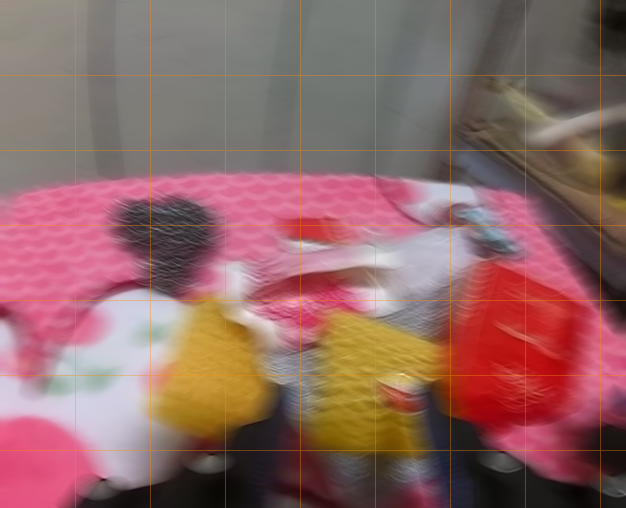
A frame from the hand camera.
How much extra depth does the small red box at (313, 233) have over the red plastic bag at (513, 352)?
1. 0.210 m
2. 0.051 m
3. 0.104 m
3

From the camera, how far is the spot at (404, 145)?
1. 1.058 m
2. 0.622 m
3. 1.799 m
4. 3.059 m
1

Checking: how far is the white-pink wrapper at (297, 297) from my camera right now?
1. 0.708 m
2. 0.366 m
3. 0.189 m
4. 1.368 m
3

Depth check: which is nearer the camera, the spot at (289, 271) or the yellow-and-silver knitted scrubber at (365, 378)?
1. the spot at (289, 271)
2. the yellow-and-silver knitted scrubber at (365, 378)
2

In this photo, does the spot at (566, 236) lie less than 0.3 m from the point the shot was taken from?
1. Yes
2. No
2

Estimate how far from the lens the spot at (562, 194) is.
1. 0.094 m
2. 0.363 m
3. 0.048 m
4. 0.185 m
2

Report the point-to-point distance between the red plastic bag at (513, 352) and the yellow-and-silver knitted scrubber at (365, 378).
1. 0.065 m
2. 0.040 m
1

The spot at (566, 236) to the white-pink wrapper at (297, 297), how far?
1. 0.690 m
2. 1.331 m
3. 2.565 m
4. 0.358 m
4

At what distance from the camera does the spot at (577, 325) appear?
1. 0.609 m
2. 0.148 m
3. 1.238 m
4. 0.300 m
2

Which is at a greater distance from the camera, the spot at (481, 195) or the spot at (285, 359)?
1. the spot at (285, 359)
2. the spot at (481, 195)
2

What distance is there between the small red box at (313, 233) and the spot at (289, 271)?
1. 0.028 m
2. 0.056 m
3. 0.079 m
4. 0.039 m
3

